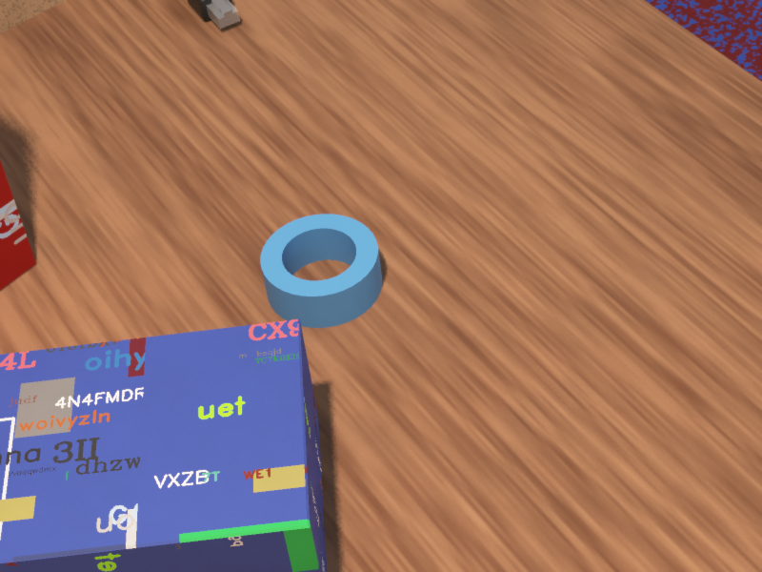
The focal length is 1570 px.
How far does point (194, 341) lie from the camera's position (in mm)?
582

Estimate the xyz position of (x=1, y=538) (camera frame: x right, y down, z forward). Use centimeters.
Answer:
(-12.7, 8.5, 52.6)

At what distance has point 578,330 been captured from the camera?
0.646 meters

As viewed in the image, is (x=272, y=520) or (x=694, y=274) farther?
(x=694, y=274)

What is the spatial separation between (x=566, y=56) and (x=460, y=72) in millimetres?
53

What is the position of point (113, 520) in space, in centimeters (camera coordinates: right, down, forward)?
(-9.0, 7.9, 52.6)

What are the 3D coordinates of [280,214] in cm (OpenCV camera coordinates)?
(-4.6, -3.3, 71.4)

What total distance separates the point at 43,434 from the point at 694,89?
36.3 cm

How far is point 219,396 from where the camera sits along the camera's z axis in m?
0.562

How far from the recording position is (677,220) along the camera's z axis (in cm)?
68.6

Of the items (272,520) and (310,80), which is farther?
(310,80)

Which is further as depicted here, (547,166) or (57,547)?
(547,166)

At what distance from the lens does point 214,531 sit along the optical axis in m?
0.519

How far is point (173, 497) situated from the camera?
0.531m

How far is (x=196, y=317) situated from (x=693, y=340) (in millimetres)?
209

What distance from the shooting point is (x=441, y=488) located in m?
0.595

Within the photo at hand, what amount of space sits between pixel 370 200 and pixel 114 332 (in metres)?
0.131

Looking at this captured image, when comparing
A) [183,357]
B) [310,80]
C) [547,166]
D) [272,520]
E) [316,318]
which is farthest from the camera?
[310,80]

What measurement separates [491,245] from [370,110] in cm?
11.4

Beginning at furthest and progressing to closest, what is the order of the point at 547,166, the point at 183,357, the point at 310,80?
the point at 310,80 > the point at 547,166 > the point at 183,357

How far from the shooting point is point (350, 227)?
67.5cm

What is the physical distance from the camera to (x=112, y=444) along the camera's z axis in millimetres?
550

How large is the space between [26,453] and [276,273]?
0.491 ft
